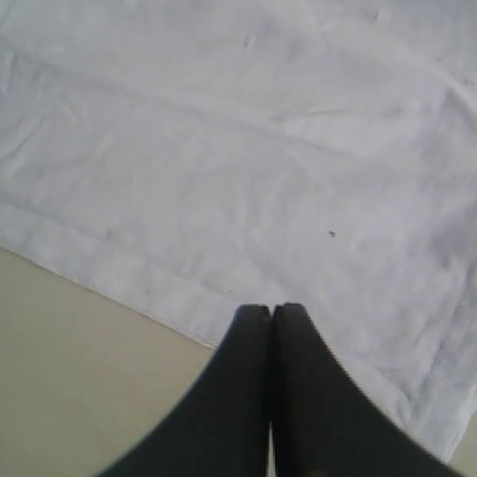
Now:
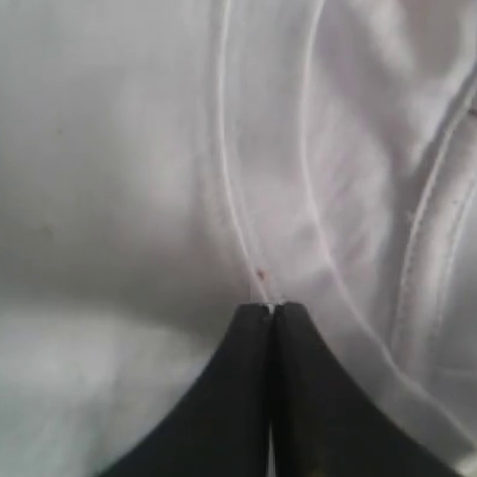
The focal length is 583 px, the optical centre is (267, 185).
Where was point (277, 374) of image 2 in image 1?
on the gripper
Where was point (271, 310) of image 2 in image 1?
on the gripper
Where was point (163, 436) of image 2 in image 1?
on the gripper
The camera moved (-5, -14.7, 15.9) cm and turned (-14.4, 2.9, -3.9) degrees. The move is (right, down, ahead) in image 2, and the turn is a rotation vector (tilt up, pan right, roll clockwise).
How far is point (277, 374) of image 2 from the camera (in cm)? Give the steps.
Match in image 1: it moves with the camera, so can't triangulate
Depth ≈ 9.9 cm
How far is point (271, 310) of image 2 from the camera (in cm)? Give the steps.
Match in image 1: it moves with the camera, so can't triangulate
Depth ≈ 11.6 cm
